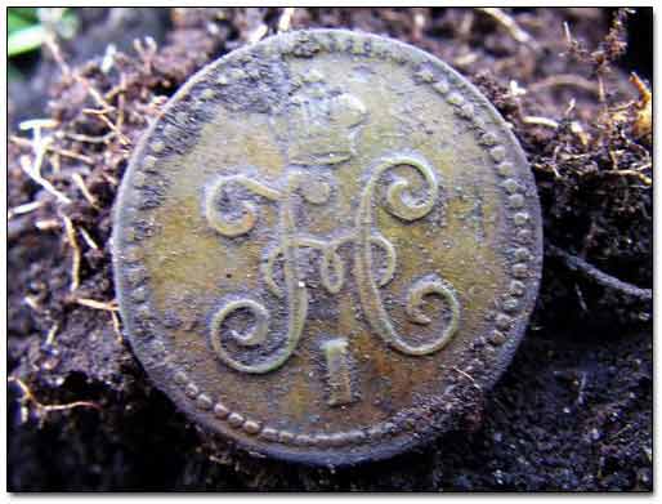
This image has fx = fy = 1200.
How wide must the gripper open to fit around the old coin near [326, 246], in centimeters? Number only.
=> 2.8
Please report the distance between the lens and the root near [599, 275]. Measure in centimeters. Number only.
=> 8.3
How far away from the viewer does the old coin near [326, 246] sit, in centimeters? Number only.
=> 7.8
Please determine how far apart the root near [599, 275] and the old coin near [326, 246] are. Measure in centimeters. Number only.
=> 1.9
